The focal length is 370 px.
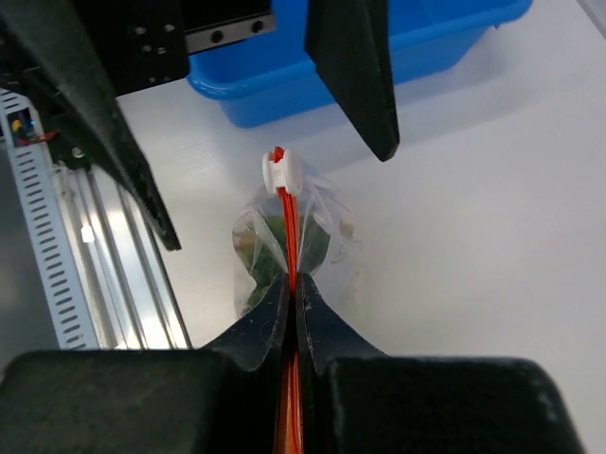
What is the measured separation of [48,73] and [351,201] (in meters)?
0.385

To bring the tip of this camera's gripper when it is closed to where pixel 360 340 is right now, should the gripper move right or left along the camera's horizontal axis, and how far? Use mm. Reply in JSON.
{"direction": "right", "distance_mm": 17}

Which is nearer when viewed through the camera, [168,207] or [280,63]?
[168,207]

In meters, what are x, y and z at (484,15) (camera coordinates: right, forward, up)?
(0.194, 0.392, 0.230)

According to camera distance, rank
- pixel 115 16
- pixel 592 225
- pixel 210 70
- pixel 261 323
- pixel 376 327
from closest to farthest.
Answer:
1. pixel 261 323
2. pixel 115 16
3. pixel 210 70
4. pixel 376 327
5. pixel 592 225

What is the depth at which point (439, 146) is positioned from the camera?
49.1 cm

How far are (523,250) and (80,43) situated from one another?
0.497 m

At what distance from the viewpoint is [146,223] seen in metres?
0.447

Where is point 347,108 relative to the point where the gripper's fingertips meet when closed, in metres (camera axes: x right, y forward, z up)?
(0.023, 0.012, 0.073)

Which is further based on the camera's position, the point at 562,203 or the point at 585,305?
the point at 562,203

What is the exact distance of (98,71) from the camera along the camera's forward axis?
4.08 inches

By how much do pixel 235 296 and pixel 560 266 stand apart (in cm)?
39.9

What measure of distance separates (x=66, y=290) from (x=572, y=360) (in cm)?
58.9

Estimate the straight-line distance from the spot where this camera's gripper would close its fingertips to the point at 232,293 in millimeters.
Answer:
297

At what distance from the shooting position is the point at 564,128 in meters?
0.508

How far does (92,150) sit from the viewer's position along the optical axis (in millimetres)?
138

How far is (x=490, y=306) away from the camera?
17.27 inches

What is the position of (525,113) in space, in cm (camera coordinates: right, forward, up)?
(31.0, 51.1, 16.3)

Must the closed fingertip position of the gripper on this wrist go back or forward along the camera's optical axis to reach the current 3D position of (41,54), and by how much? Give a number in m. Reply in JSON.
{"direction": "back", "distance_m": 0.051}

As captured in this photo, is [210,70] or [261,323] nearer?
[261,323]

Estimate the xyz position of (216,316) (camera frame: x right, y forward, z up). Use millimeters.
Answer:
(-99, 422, -98)

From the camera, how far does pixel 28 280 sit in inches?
16.59

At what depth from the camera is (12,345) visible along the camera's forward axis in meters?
0.403

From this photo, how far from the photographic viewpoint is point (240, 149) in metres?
0.476

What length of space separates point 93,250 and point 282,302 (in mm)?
402

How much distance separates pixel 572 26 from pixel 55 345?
2.693 feet

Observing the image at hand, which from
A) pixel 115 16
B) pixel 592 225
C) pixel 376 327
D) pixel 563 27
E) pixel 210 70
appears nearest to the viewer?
pixel 115 16
